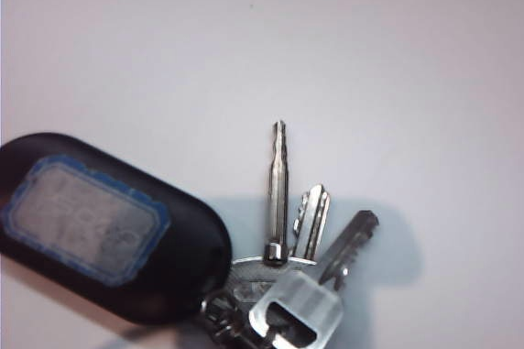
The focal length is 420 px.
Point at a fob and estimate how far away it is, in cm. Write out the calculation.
Pixel: (121, 237)
Edge pixels: (73, 290), (135, 169)
Size in pixels = √((135 - 73)² + (290 - 169)²) = 136 px
True size ≈ 3.4 cm
Distance from the camera = focal length × true size / size in pixels = 420 × 3.4 / 136 = 10.5 cm
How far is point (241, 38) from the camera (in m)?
0.135
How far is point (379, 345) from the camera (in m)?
0.115
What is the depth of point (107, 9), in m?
0.133
